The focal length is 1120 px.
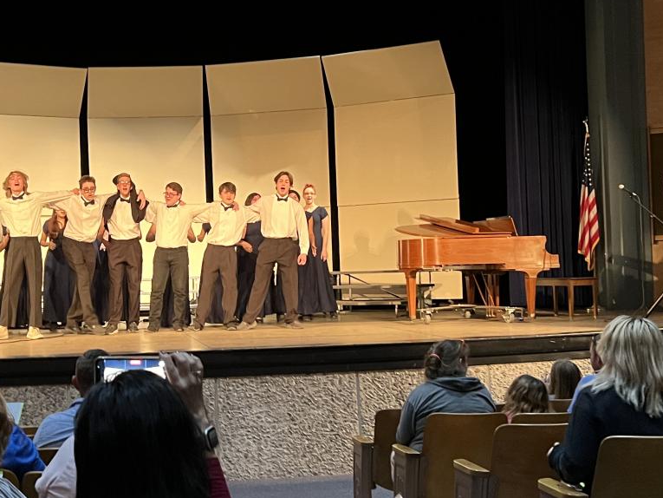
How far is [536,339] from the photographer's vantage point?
7.95 metres

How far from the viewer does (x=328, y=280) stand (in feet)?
40.2

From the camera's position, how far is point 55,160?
45.6 ft

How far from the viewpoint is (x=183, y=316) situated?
34.7ft

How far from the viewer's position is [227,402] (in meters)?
7.05

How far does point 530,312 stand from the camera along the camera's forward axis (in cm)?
1057

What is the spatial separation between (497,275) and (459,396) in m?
7.04

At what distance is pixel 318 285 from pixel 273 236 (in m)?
1.52

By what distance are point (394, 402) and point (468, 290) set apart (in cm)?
591

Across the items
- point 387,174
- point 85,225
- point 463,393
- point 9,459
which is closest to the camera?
point 9,459

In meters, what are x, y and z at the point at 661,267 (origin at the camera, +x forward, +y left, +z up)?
(11.77, -3.33, -0.19)

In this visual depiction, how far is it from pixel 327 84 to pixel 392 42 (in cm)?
97

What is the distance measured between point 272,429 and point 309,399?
0.32m

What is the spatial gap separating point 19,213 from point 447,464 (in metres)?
6.22

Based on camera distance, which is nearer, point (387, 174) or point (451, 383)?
point (451, 383)

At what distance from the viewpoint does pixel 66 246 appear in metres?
10.0

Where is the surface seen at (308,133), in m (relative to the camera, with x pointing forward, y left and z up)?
(14.37, 0.31, 1.48)

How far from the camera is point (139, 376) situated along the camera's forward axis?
173 centimetres

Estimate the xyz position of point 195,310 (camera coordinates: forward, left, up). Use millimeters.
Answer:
(12158, 1490, -670)

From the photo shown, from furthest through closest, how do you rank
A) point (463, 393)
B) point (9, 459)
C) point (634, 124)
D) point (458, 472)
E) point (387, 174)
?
1. point (387, 174)
2. point (634, 124)
3. point (463, 393)
4. point (458, 472)
5. point (9, 459)

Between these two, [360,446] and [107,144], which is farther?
[107,144]

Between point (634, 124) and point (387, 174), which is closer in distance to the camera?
point (634, 124)

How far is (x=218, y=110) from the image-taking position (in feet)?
47.0
